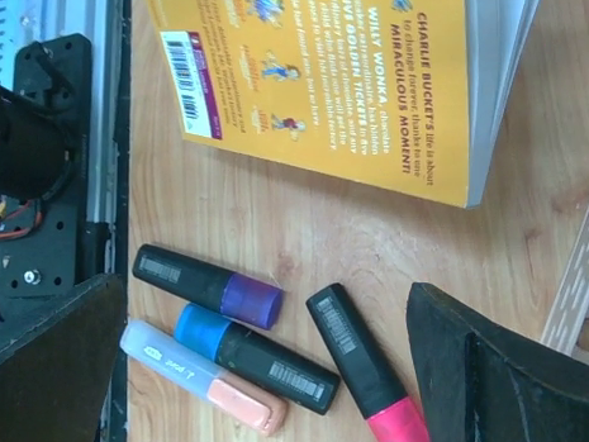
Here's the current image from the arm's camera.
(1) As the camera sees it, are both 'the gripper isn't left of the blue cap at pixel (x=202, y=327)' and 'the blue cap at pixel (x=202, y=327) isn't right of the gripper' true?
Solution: yes
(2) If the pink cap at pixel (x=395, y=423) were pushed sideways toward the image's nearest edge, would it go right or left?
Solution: right
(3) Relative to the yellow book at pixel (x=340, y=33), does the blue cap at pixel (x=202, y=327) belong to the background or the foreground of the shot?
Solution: the background
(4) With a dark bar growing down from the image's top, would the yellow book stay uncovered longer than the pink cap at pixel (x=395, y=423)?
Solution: no
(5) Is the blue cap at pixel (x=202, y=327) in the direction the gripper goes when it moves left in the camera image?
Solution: yes
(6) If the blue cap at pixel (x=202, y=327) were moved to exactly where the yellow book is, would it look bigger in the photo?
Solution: yes
